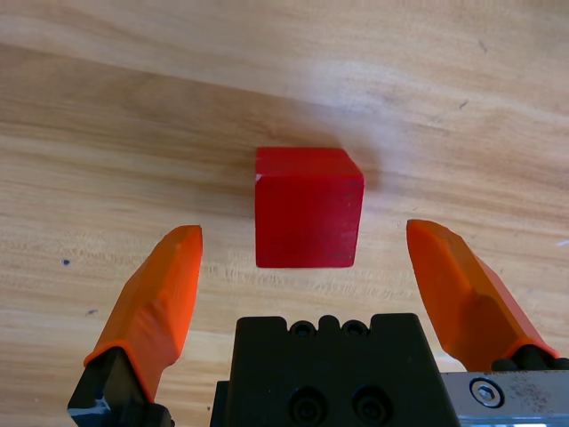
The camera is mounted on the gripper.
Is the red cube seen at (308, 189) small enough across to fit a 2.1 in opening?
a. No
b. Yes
b.
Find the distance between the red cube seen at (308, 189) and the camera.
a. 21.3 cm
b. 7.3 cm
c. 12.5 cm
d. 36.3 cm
c.
